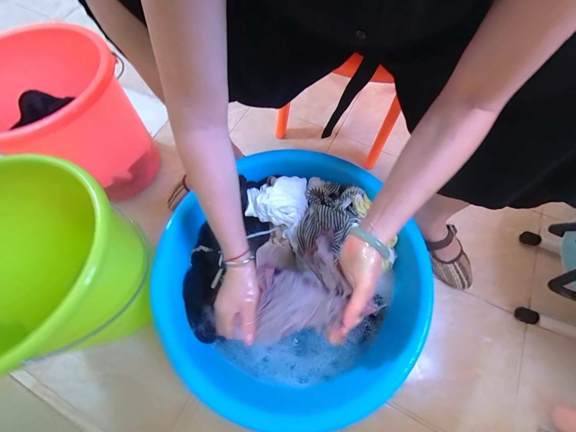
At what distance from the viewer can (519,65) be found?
0.257 m

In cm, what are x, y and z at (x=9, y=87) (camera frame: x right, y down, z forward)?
(-62.3, -28.6, 56.6)

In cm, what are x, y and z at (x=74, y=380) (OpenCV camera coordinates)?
(-44.8, 34.5, 53.1)

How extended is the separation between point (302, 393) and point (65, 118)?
2.051 ft

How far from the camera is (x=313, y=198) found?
1.730ft

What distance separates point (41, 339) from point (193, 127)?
310 millimetres

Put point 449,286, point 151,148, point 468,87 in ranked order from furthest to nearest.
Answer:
point 151,148 > point 449,286 > point 468,87

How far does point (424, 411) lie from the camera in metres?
0.529

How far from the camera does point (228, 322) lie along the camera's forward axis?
0.394 metres

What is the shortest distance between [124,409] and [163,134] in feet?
2.341

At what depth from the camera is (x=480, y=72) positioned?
28.4cm

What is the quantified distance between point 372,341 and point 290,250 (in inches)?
9.14

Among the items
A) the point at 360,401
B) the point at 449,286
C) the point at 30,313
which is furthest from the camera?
the point at 449,286

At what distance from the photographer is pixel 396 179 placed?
13.96 inches

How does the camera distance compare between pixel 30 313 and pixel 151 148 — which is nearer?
pixel 30 313

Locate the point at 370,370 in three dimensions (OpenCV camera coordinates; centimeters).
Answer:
(13.9, 25.9, 42.5)

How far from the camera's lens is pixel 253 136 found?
77.4 cm

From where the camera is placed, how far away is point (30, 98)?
58.0cm

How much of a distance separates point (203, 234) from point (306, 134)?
472 mm

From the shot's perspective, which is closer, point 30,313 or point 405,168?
point 405,168

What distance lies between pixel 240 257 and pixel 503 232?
2.281 feet

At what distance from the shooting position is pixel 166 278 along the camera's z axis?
1.560 feet
